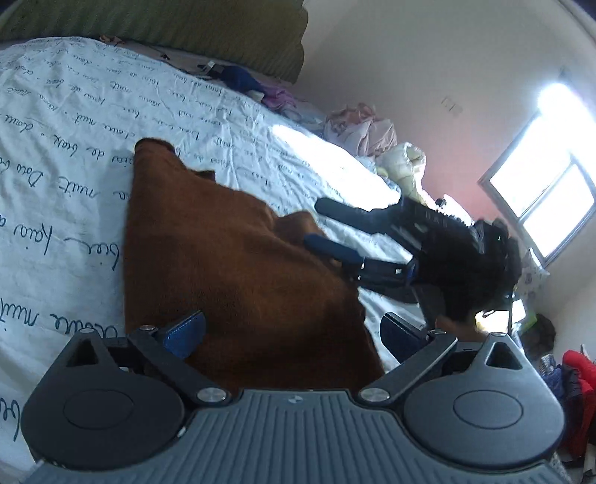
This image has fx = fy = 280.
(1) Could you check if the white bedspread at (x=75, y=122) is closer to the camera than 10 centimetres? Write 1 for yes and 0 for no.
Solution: 0
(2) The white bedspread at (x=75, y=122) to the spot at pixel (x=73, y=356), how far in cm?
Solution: Approximately 32 centimetres.
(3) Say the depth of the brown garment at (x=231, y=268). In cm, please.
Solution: Approximately 20 centimetres.
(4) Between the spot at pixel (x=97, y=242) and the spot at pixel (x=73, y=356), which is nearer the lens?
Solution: The spot at pixel (x=73, y=356).
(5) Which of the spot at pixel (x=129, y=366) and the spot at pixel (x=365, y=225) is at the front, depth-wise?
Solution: The spot at pixel (x=129, y=366).
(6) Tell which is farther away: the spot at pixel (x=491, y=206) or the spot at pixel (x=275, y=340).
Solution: The spot at pixel (x=491, y=206).
